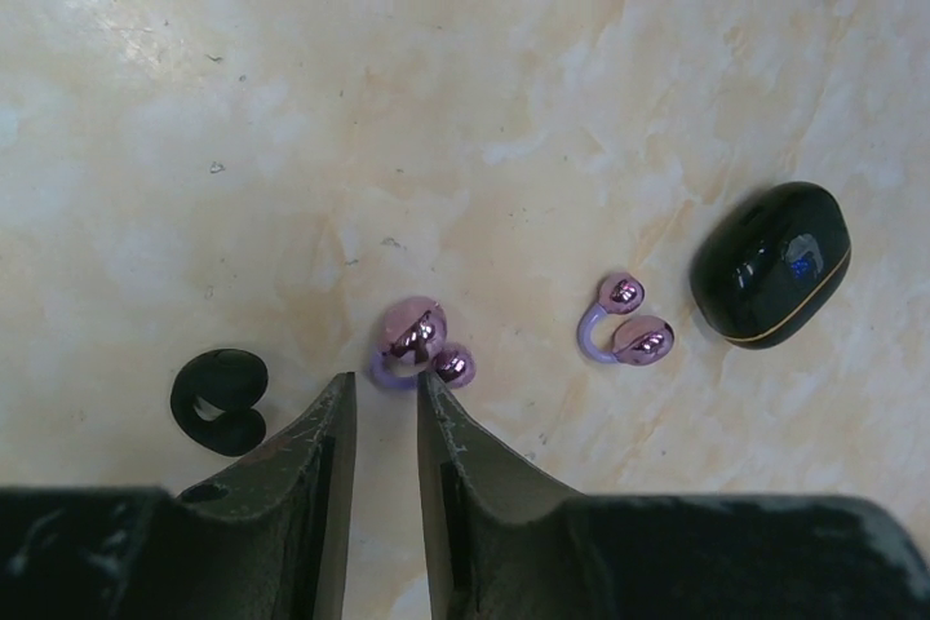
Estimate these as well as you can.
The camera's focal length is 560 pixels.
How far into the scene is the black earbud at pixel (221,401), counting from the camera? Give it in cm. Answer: Its depth is about 13.1 centimetres.
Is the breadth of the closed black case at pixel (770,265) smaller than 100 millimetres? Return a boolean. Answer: true
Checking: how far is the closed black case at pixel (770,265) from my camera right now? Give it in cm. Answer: Maybe 17.1 centimetres.
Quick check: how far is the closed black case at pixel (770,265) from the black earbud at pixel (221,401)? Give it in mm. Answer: Approximately 165 millimetres.
